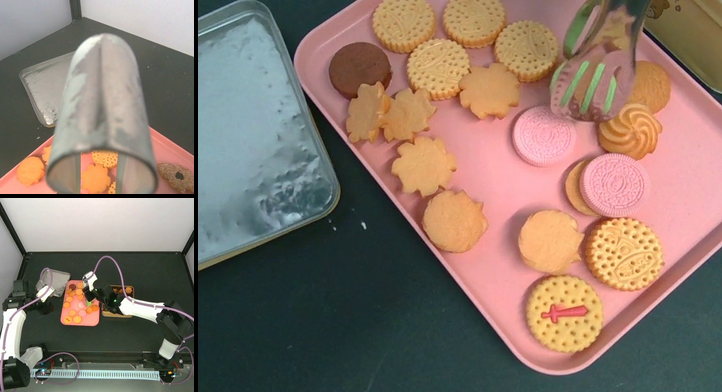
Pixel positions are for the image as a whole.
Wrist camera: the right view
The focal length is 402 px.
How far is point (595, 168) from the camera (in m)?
0.27
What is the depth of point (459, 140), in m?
0.28
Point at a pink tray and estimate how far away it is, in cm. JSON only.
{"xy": [707, 184], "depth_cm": 27.2}
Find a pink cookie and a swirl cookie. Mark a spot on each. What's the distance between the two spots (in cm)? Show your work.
Pink cookie: at (542, 136), depth: about 27.7 cm
Swirl cookie: at (628, 129), depth: about 26.8 cm
Difference in the image plane: about 5.7 cm
Depth difference = 27.7 - 26.8 = 0.9 cm
Straight-line distance = sqrt(difference in the image plane^2 + depth difference^2) = sqrt(5.7^2 + 0.9^2) = 5.8 cm
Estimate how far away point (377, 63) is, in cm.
28.5
